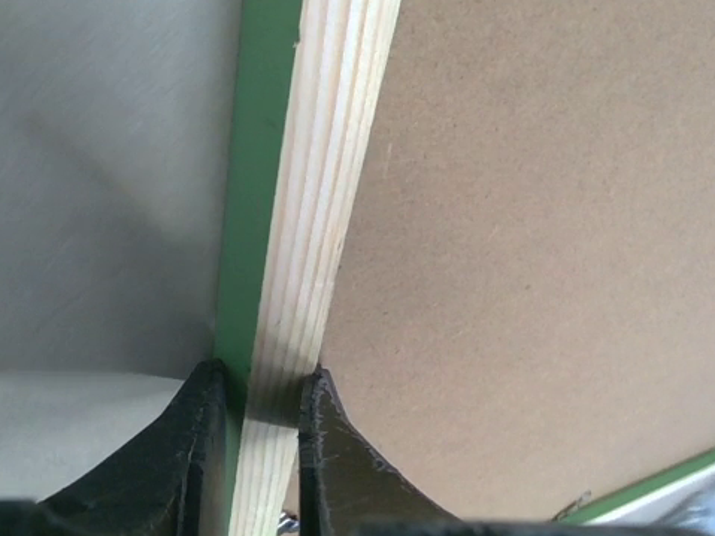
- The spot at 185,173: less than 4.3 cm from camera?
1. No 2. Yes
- 1
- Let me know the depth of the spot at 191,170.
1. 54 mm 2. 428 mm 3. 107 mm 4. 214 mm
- 3
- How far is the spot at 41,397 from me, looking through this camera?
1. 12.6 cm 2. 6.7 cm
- 1
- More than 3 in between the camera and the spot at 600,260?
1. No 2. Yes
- 2
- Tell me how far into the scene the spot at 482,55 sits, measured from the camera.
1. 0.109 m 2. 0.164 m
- 1
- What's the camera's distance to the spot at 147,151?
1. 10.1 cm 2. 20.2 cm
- 1
